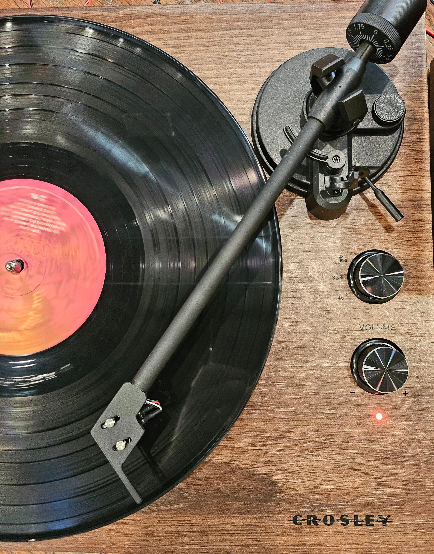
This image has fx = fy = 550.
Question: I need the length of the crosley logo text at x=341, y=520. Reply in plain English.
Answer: Approximately 5.8 centimeters.

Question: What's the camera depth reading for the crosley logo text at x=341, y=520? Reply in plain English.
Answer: Depth: 32.0 centimeters.

